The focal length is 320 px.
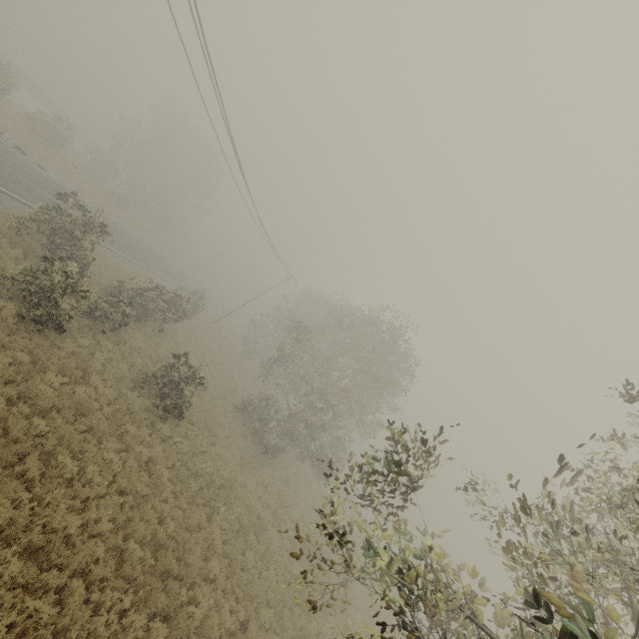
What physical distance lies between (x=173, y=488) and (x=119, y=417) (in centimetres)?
348

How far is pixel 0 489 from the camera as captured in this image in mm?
7207

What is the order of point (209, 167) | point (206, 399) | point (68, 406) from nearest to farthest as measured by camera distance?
point (68, 406)
point (206, 399)
point (209, 167)

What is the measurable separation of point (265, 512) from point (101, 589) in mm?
10247

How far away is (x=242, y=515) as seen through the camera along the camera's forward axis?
14.3m

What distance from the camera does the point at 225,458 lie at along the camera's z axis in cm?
1761

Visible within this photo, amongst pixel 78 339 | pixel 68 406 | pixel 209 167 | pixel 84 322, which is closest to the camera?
pixel 68 406

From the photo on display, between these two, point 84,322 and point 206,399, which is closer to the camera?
point 84,322

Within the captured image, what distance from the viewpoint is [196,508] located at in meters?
12.0

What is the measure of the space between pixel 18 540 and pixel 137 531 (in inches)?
125

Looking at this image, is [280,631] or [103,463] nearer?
[103,463]

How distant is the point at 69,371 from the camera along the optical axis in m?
11.3

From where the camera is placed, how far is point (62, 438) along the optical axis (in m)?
9.39

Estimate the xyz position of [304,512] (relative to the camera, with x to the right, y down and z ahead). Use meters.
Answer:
(-1.05, 13.12, 21.70)

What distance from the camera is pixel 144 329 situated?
19.8m

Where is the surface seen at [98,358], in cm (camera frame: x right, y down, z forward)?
(-944, 168, 1363)

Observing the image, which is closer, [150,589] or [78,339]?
[150,589]

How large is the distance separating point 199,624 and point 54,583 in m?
4.25

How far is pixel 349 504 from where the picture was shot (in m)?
34.9

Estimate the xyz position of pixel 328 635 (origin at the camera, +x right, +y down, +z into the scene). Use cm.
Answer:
(42, 1389, 1405)
